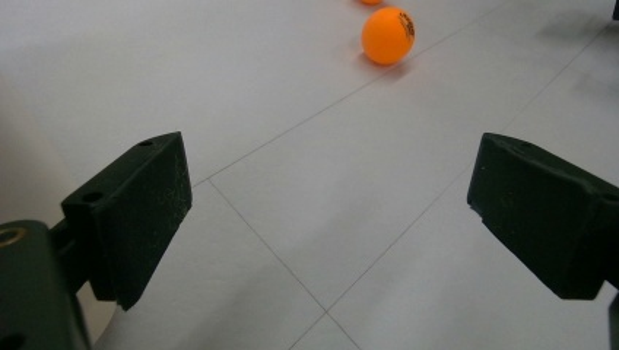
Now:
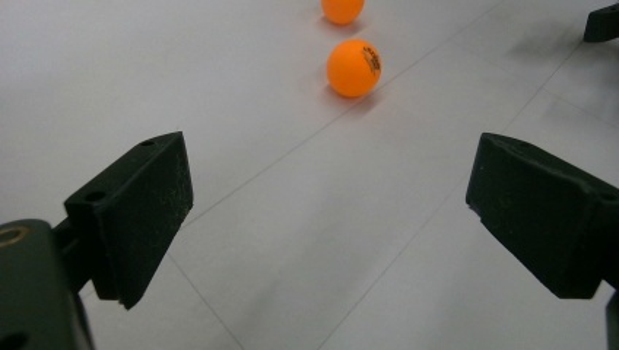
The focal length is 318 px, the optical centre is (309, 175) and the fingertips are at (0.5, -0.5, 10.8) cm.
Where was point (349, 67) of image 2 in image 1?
[385, 32]
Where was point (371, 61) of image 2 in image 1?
[407, 27]
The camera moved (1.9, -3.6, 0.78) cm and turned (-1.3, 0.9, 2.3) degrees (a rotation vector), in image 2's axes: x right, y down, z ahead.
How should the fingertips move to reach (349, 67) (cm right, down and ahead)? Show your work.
Same point in image 1: (385, 32)
Lens distortion: small
Corrected for the turn = (385, 32) rotated by (1.3, -0.9, -2.3) degrees = (375, 21)
Parallax in y = 21 - 67 = -46 px
Pixels from centre = 21 - 175 = -154 px
Depth = (focal length * move down - pixels from centre * move ahead) / parallax = (318 * (-3.6) - (-154) * 0.78) / (-46) = (-1144.8 - (-120.12)) / (-46) = -1024.68 / (-46) = 22.3 cm
Right of the camera = (x - centre x) * depth / focal length = (349 - 309) * 22.3 / 318 = 2.8 cm
Down from the camera = (y - centre y) * depth / focal length = (67 - 175) * 22.3 / 318 = -7.6 cm
Offset = (right, down, depth) - fingertips = (2.8, -7.6, 22.3) - (0.5, -0.5, 10.8) = (2.3, -7.1, 11.5) cm
Would closing now pinch that exact spot? no
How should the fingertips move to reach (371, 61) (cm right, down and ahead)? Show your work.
Same point in image 1: (407, 27)
Lens distortion: small
Corrected for the turn = (407, 27) rotated by (1.3, -0.9, -2.3) degrees = (396, 15)
Parallax in y = 15 - 61 = -46 px
Pixels from centre = 15 - 175 = -160 px
Depth = (focal length * move down - pixels from centre * move ahead) / parallax = (318 * (-3.6) - (-160) * 0.78) / (-46) = (-1144.8 - (-124.8)) / (-46) = -1020 / (-46) = 22.2 cm
Right of the camera = (x - centre x) * depth / focal length = (371 - 309) * 22.2 / 318 = 4.3 cm
Down from the camera = (y - centre y) * depth / focal length = (61 - 175) * 22.2 / 318 = -8.0 cm
Offset = (right, down, depth) - fingertips = (4.3, -8.0, 22.2) - (0.5, -0.5, 10.8) = (3.8, -7.5, 11.4) cm
Would closing now pinch that exact spot? no
